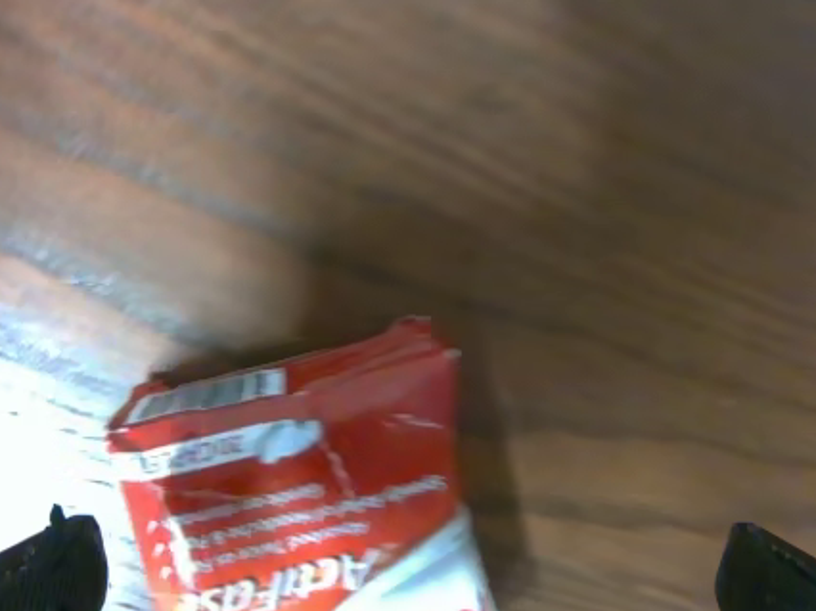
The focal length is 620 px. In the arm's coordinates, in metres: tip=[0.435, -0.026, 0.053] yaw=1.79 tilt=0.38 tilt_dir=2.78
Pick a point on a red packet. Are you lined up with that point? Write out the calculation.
Red packet: at (320, 518)
Spot straight below the gripper: (380, 505)
Gap right in the picture: about -0.012 m
Gap up in the picture: about -0.002 m
Picture right, in the arm's axes = (cos(yaw), sin(yaw)) = (cos(1.79), sin(1.79)) = (-0.217, 0.976)
Picture up, in the arm's axes = (-sin(yaw), cos(yaw)) = (-0.976, -0.217)
Move = gap right * picture right + gap up * picture up = -0.012 * (-0.217, 0.976) + (-0.002) * (-0.976, -0.217) = (0.005, -0.011) m
Target = tip + move = (0.435, -0.026) + (0.005, -0.011) = (0.440, -0.037) m
Length of the move = sqrt(0.005^2 + (-0.011)^2) = 0.012 m
Lined up (within 0.02 m)? 0.012 < 0.02, so yes
